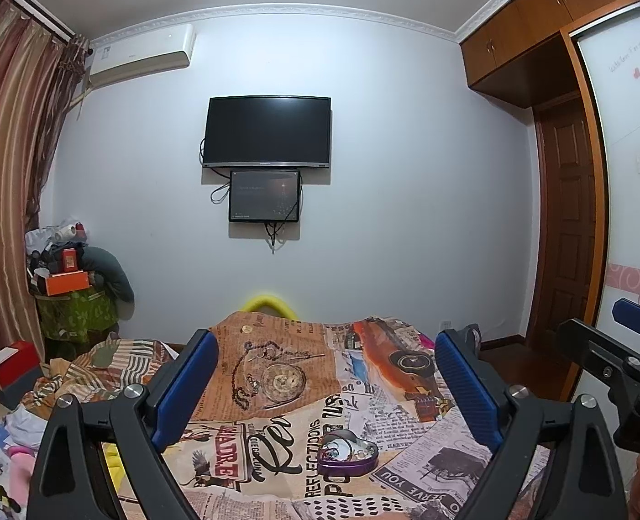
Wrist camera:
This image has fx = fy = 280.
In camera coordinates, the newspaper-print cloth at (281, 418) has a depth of fifty-two centimetres.
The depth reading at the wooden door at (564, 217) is one hundred forty-three centimetres.
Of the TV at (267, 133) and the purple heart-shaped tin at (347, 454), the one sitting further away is the TV.
